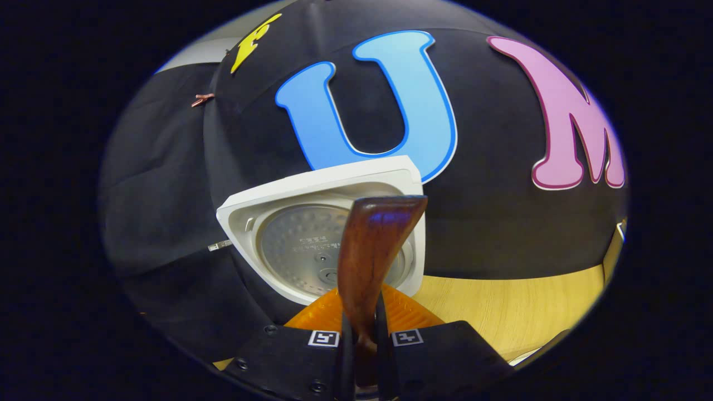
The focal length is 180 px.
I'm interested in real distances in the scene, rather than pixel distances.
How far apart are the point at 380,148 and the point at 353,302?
244 mm

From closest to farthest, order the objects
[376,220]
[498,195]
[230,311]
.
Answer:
[376,220] → [498,195] → [230,311]

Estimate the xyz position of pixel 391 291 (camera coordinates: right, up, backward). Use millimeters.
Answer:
(25, -74, -121)

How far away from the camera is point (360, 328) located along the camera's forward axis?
83 mm

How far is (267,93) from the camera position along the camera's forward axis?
26.9 centimetres

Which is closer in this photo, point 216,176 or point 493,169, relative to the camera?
point 493,169

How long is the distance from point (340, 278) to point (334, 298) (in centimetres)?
4.5

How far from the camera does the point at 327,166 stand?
321mm

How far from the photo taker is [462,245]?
1.042 feet

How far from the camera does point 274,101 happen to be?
0.28 meters

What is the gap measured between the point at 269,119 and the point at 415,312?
1.360 ft

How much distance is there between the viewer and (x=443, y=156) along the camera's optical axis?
8.94 inches

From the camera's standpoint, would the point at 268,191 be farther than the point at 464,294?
No

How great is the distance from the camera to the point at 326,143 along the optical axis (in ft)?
0.98

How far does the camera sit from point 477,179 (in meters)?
0.22

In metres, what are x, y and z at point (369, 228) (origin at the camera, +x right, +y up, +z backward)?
(0.004, -0.010, -0.072)

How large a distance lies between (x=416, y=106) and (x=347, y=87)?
0.12m

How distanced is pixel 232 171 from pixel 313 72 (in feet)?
1.20

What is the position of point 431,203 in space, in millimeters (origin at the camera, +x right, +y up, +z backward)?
(124, 6, -287)

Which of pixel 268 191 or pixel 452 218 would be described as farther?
pixel 452 218

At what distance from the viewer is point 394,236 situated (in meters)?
0.07

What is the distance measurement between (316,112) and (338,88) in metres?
0.06

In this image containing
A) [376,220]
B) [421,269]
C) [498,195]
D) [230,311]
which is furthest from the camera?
[230,311]
